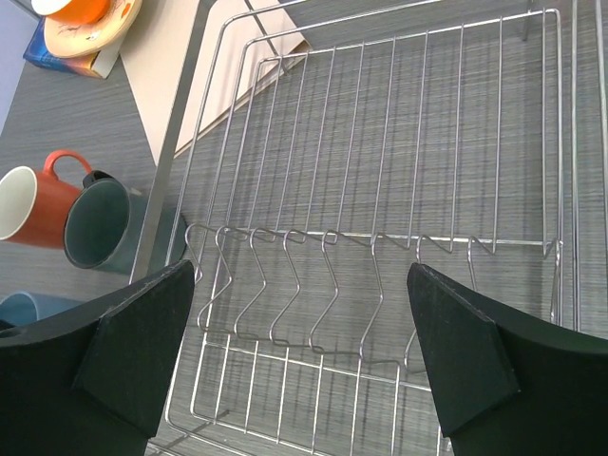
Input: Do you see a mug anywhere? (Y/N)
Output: Y.
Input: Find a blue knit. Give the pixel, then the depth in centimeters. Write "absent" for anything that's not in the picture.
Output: absent
